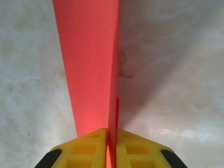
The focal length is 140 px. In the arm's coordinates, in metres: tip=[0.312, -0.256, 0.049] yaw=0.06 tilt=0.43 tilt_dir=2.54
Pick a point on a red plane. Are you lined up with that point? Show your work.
Red plane: pixel (89, 63)
Going straight down, the gripper lands at: (124, 114)
Offset right in the image ≈ -0.036 m
Offset up in the image ≈ 0.047 m
Image right, in the arm's axes = (cos(yaw), sin(yaw)) = (cos(0.06), sin(0.06)) = (0.998, 0.060)
Image up, in the arm's axes = (-sin(yaw), cos(yaw)) = (-0.060, 0.998)
Move = offset right × image right + offset up × image up = -0.036 × (0.998, 0.060) + 0.047 × (-0.060, 0.998) = (-0.039, 0.045) m
New position = tip + move = (0.312, -0.256) + (-0.039, 0.045) = (0.273, -0.211) m
Length of the move = √((-0.039)² + 0.045²) = 0.060 m
Lined up (within 0.02 m)? 0.060 ≥ 0.02, so no
